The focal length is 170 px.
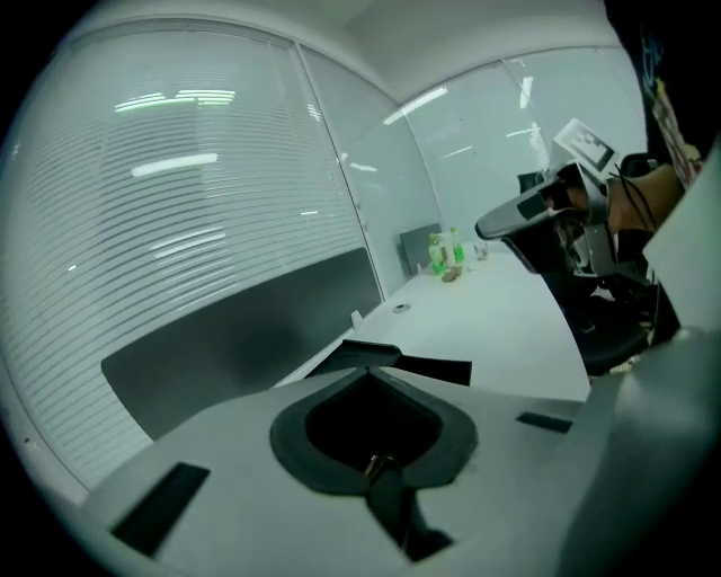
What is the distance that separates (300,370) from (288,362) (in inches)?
1.65

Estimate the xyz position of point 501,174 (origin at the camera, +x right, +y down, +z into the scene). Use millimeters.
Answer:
(1238, -984, 1100)

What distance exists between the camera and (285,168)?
452 millimetres

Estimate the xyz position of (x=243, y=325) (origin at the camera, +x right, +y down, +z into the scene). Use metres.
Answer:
(-0.260, 0.089, 0.323)

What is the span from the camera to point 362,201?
0.697 m

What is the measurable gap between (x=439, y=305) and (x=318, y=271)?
40.5 cm

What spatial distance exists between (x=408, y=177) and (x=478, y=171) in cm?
78.6

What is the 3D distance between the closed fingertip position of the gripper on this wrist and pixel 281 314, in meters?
0.350

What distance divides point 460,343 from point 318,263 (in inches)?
16.61

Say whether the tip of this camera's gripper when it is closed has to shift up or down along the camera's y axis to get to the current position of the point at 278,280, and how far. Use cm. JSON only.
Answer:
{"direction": "up", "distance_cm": 6.4}

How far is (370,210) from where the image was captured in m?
0.731

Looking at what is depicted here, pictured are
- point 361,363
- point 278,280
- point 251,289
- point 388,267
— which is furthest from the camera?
point 388,267

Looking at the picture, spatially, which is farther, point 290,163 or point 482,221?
point 290,163

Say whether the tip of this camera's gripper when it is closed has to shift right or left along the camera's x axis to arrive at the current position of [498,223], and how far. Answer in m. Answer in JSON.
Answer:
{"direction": "right", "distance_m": 0.135}

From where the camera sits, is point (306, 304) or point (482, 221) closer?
point (482, 221)

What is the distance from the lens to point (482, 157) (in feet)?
3.725

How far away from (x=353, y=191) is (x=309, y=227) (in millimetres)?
284

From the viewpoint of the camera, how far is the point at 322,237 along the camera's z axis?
545 mm

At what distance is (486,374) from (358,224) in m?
0.638

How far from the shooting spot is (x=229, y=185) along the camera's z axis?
335mm

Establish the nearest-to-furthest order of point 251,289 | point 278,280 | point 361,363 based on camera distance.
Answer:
point 361,363
point 251,289
point 278,280

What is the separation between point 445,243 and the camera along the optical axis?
32.87 inches

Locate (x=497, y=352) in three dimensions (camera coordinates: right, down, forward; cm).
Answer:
(26.4, 13.3, 27.0)

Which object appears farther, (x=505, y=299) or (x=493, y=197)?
(x=493, y=197)

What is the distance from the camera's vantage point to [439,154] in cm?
134.5

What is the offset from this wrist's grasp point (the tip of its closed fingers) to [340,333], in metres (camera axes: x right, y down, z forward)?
(-0.078, 0.101, 0.414)

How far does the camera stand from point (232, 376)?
11.38 inches
